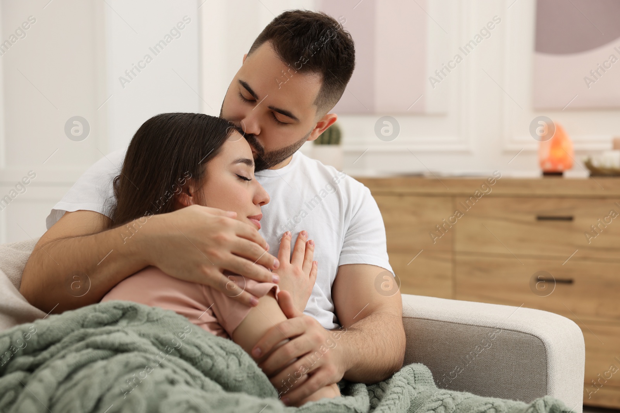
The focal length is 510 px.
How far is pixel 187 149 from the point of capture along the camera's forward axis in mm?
1024

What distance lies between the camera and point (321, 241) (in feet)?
4.23

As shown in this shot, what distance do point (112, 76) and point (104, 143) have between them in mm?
359

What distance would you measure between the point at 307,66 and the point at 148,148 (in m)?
0.47

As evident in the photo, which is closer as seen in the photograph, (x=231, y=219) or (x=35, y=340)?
(x=35, y=340)

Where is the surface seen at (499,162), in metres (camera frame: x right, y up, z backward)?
(1.03, 0.24, -2.75)

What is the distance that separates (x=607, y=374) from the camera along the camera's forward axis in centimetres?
214

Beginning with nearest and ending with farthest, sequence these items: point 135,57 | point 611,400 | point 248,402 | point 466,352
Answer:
1. point 248,402
2. point 466,352
3. point 611,400
4. point 135,57

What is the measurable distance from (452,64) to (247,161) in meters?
2.08

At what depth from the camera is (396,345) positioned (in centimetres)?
111

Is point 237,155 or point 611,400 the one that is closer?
point 237,155

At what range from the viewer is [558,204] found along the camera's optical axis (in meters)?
2.20

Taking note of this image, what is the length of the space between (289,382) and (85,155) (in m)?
2.31

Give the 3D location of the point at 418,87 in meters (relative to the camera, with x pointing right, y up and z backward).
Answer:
(0.61, 0.67, -2.86)

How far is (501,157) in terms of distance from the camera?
2.74 metres

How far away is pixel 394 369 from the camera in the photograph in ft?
3.67

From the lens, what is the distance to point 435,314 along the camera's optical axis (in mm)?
1211

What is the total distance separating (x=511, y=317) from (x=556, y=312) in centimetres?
123

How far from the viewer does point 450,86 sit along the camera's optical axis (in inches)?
111

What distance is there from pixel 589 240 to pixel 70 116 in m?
2.62

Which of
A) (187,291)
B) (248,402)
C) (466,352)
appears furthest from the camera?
(466,352)

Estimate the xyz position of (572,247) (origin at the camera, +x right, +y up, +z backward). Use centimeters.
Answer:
(113, -18, -218)

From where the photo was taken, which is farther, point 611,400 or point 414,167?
point 414,167
